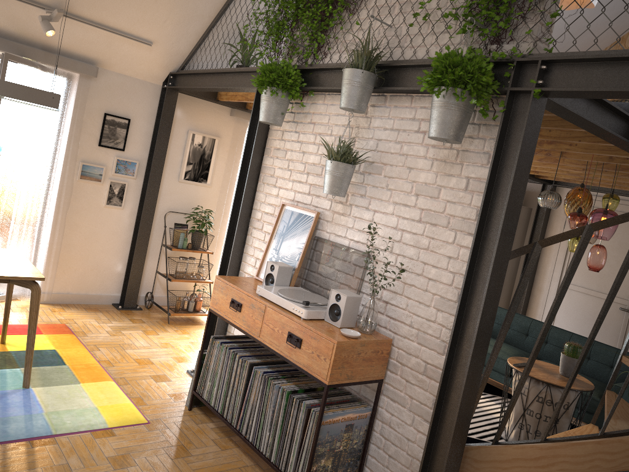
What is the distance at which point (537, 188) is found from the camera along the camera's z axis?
752cm

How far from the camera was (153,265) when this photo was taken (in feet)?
19.7

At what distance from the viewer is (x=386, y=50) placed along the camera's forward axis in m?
3.27

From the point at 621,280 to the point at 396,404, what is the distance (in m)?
1.32

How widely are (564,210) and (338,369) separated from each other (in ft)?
9.42

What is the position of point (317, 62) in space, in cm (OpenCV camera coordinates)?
(2, -106, 384)

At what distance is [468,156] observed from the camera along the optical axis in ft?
9.32

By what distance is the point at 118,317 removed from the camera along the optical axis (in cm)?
541

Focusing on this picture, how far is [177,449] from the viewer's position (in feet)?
10.6

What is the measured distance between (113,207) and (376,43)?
11.6ft

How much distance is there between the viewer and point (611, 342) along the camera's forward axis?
656 centimetres

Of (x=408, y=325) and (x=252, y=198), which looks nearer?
(x=408, y=325)

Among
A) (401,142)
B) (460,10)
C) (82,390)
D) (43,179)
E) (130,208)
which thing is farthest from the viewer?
(130,208)

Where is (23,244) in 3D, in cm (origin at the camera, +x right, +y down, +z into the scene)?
(-275, 30, 514)

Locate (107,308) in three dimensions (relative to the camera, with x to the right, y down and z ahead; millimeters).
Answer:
(-2131, 989, 5610)

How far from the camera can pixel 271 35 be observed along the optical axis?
4120mm

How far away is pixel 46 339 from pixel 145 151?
7.08 feet

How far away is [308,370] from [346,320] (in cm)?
35

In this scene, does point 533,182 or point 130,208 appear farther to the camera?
point 533,182

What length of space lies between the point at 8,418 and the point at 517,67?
11.0 ft

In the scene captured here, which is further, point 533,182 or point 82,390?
point 533,182

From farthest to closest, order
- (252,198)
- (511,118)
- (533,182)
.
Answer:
(533,182) → (252,198) → (511,118)

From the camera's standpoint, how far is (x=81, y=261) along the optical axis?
551 centimetres
